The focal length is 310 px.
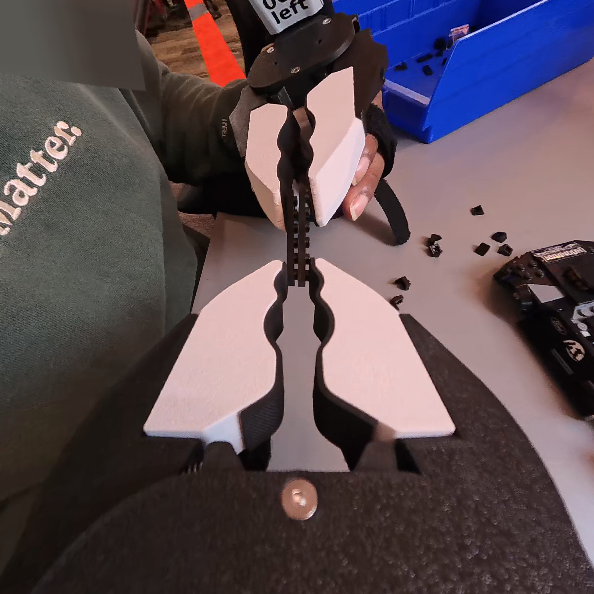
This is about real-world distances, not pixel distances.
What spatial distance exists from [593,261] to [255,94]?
247 millimetres

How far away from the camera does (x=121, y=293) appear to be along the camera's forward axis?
0.610ft

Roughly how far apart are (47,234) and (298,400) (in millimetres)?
175

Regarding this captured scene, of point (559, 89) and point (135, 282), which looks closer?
point (135, 282)

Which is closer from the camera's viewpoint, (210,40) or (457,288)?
(457,288)

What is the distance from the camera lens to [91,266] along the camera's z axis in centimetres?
17.3

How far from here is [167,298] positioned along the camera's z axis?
245mm

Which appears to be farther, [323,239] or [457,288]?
[323,239]

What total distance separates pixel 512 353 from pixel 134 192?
28.1 centimetres

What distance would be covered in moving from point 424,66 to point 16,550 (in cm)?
56.7

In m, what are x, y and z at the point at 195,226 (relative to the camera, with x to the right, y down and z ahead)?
(-0.115, -0.081, 0.344)

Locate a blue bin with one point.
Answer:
[488, 48]

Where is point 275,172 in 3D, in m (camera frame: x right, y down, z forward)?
(-0.011, -0.064, 0.155)

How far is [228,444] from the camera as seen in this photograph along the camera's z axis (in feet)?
0.202

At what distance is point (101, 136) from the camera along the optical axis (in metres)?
0.195

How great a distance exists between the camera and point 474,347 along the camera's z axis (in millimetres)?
214

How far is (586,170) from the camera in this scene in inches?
11.02

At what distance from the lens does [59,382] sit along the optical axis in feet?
0.491

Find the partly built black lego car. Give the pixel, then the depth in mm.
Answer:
(587, 329), 185 mm
